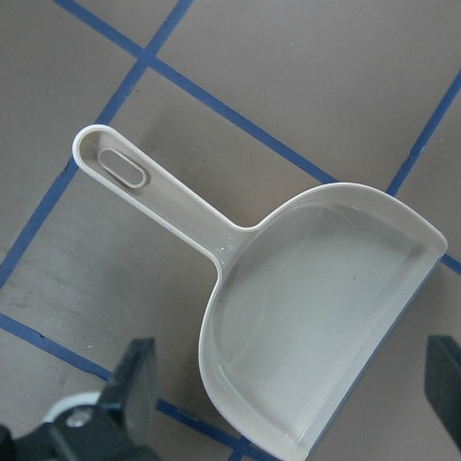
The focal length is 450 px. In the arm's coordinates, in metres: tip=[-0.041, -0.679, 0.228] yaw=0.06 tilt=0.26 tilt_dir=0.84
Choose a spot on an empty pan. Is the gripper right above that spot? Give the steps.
Empty pan: pixel (317, 307)
Where the gripper would land: (228, 270)
Offset right in the image: about 0.077 m
Offset up in the image: about -0.036 m
Image right, in the arm's axes = (cos(yaw), sin(yaw)) = (cos(0.06), sin(0.06)) = (0.998, 0.060)
Image up, in the arm's axes = (-sin(yaw), cos(yaw)) = (-0.060, 0.998)
Move = offset right * image right + offset up * image up = 0.077 * (0.998, 0.060) + (-0.036) * (-0.060, 0.998) = (0.079, -0.031) m
Target = tip + move = (-0.041, -0.679) + (0.079, -0.031) = (0.038, -0.710) m
Distance to move = sqrt(0.079^2 + (-0.031)^2) = 0.085 m
Lined up (within 0.02 m)? 0.085 >= 0.02, so no
